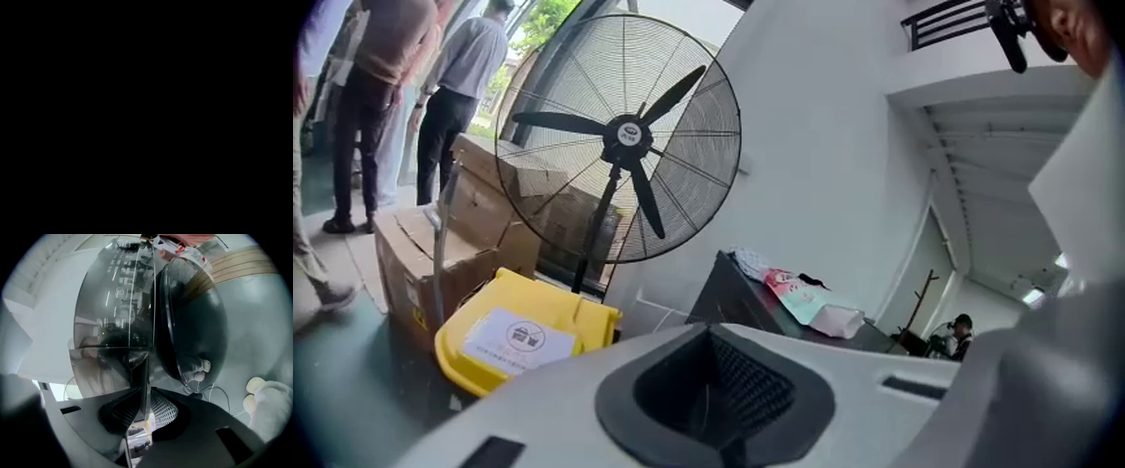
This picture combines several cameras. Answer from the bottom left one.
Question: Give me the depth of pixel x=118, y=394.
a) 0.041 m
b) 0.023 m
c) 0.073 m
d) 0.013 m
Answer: c)

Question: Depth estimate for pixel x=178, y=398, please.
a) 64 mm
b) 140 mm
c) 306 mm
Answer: a)

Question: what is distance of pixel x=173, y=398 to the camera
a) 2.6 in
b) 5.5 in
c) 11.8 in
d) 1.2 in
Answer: a)

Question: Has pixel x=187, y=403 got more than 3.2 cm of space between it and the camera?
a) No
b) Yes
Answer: b)

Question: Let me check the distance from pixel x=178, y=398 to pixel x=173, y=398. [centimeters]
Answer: 0.5 cm

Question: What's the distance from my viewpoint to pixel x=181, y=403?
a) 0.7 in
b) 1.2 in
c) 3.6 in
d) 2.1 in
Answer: d)

